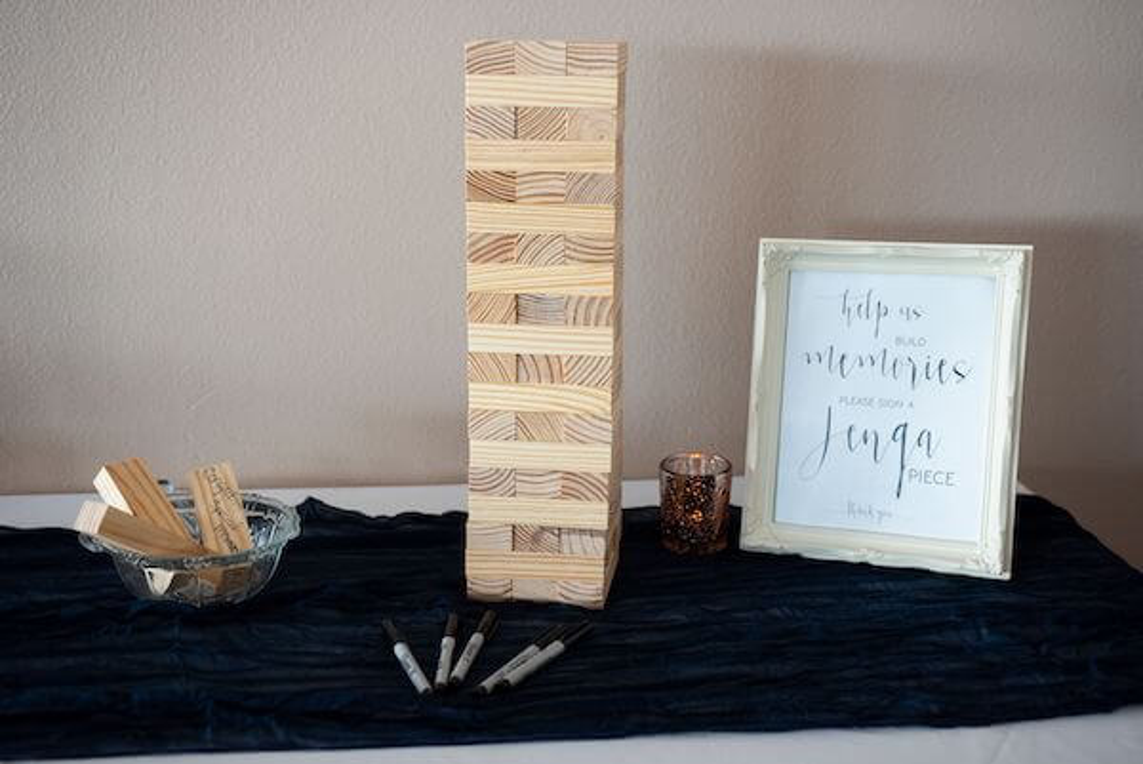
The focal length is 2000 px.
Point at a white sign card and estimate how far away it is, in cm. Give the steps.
Position in the image: (886, 404)
Endpoints: (879, 561), (894, 244)
Span in pixels = √((894 − 879)² + (561 − 244)²) = 317 px
True span ≈ 27.2 cm
Distance from the camera = focal length × true span / span in pixels = 2000 × 27.2 / 317 = 171.6 cm
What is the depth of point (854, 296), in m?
1.722
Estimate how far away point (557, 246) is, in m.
1.585
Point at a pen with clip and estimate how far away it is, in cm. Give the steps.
Position in the image: (543, 656)
Endpoints: (498, 688), (589, 623)
Span in pixels = √((589 − 498)² + (688 − 623)²) = 112 px
True span ≈ 8.6 cm
Distance from the camera = focal length × true span / span in pixels = 2000 × 8.6 / 112 = 153.6 cm
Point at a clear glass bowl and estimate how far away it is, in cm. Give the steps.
Position in the image: (212, 566)
Endpoints: (120, 578), (300, 532)
Span in pixels = √((300 − 120)² + (578 − 532)²) = 186 px
True span ≈ 14.8 cm
Distance from the camera = focal length × true span / span in pixels = 2000 × 14.8 / 186 = 159.1 cm
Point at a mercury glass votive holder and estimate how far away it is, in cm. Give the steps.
Position in the image: (694, 502)
Endpoints: (694, 452), (694, 553)
Span in pixels = 553 − 452 = 101 px
True span ≈ 8.7 cm
Distance from the camera = focal length × true span / span in pixels = 2000 × 8.7 / 101 = 172.3 cm
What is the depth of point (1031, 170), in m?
1.883
